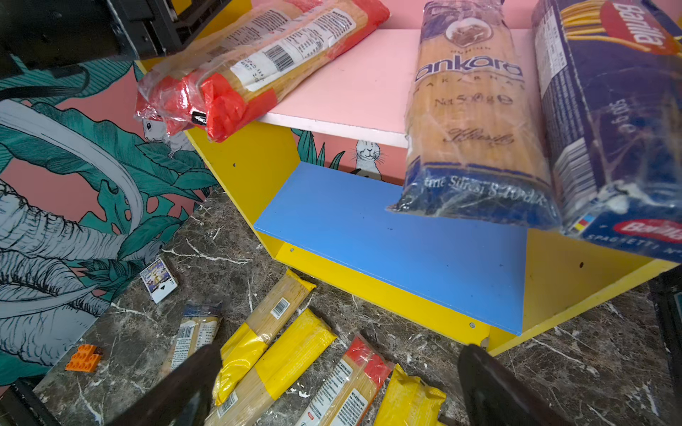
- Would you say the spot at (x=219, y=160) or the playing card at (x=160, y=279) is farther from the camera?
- The playing card at (x=160, y=279)
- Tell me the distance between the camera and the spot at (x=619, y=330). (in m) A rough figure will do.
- 0.44 m
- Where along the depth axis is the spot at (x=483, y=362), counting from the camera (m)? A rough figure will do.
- 0.08 m
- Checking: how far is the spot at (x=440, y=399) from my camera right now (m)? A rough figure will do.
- 0.39 m
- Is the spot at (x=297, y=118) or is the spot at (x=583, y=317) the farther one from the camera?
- The spot at (x=583, y=317)
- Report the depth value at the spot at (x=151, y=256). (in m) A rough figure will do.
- 0.73 m
